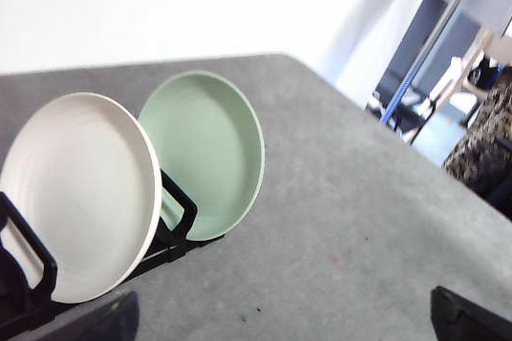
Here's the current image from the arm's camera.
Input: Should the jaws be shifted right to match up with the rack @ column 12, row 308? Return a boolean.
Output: false
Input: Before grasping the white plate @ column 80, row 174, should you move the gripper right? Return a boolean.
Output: false
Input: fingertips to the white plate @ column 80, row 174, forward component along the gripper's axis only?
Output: 32.8 cm
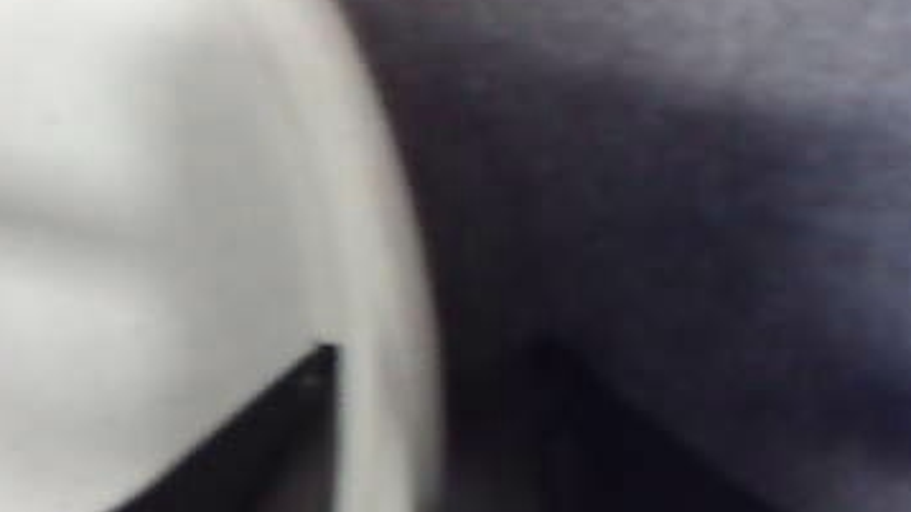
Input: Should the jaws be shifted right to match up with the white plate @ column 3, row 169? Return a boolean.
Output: false
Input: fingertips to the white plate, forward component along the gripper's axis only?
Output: 2.5 cm
